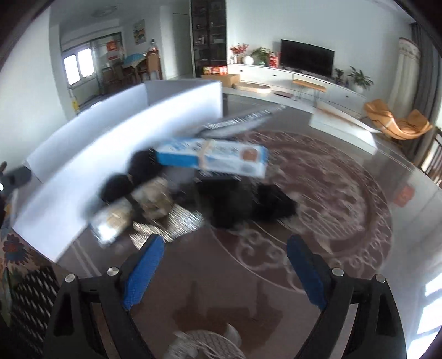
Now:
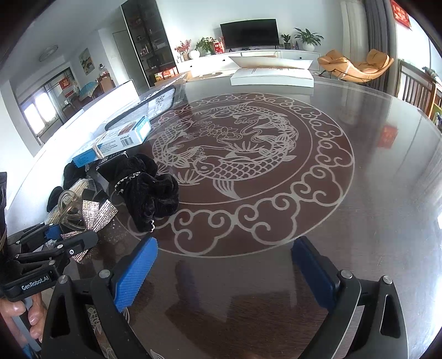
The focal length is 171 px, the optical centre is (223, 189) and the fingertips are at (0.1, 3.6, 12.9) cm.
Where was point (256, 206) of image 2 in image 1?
[342, 262]
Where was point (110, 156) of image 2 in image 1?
[217, 173]
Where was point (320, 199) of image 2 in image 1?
[373, 264]
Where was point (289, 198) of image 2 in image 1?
[358, 260]
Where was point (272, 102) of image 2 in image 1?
[347, 164]
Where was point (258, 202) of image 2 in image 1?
[343, 259]
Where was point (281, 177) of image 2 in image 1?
[355, 242]
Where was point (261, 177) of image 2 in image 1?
[345, 240]
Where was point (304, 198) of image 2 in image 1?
[366, 261]
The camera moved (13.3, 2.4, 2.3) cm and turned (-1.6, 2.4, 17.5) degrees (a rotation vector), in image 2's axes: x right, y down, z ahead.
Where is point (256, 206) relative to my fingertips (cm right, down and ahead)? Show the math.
Match in image 1: (342, 262)
Lens distortion: too large to triangulate
Depth ≈ 14.7 cm
Right of the camera = (x - centre x) · depth / focal length = (256 - 223) · 14.7 / 171 = 2.8 cm
Down from the camera = (y - centre y) · depth / focal length = (206 - 189) · 14.7 / 171 = 1.5 cm
Offset = (right, down, depth) - fingertips = (2.8, 1.5, 14.7) - (0.1, 3.6, 12.9) = (2.7, -2.1, 1.8) cm
Is that point where the fingertips would close? no
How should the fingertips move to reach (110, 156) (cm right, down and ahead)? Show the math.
Match in image 1: (217, 173)
Lens distortion: too large to triangulate
Depth ≈ 20.0 cm
Right of the camera ≈ -16.0 cm
Down from the camera ≈ -4.7 cm
Offset = (right, down, depth) - fingertips = (-16.0, -4.7, 20.0) - (0.1, 3.6, 12.9) = (-16.1, -8.3, 7.1) cm
Is that point where the fingertips would close? no
